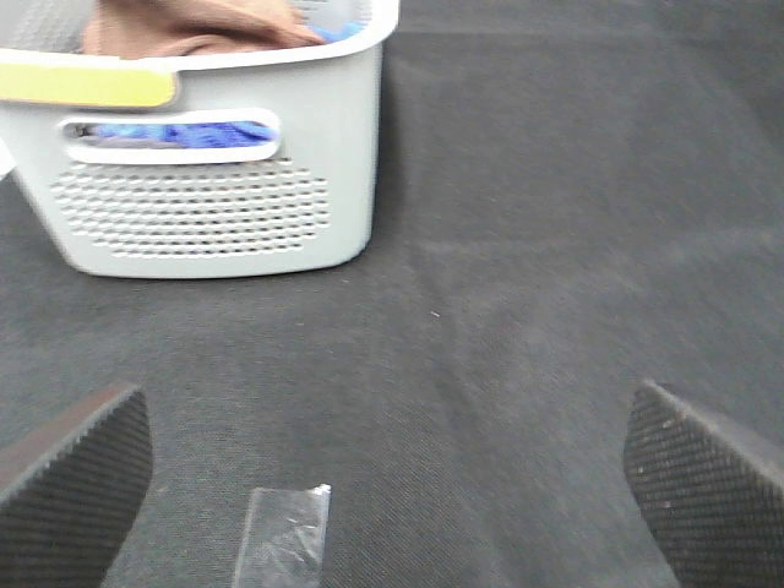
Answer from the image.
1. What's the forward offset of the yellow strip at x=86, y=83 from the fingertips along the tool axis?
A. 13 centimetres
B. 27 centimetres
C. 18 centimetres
C.
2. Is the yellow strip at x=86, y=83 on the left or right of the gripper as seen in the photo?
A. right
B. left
B.
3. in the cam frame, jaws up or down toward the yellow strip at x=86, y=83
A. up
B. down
A.
